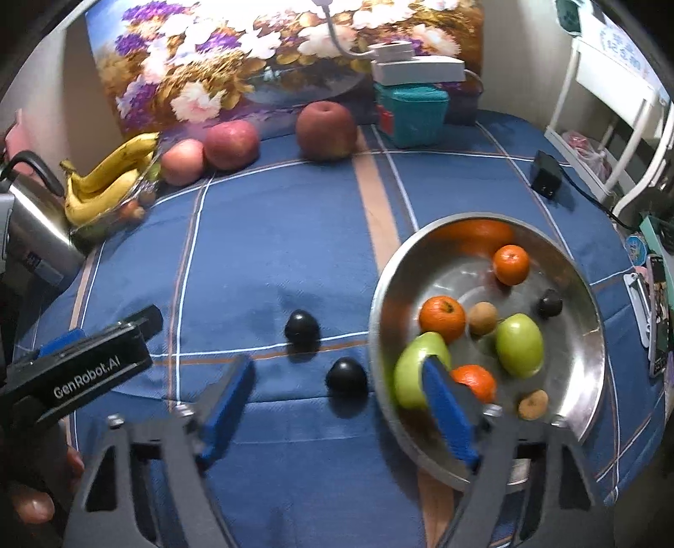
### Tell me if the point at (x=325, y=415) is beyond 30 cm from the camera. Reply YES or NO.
NO

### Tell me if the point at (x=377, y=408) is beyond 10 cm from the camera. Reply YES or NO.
YES

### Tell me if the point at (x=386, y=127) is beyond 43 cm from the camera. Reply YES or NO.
NO

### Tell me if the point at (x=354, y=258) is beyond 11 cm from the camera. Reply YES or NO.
YES

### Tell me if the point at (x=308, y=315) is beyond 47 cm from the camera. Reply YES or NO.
NO

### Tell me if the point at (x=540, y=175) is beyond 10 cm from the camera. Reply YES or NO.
YES

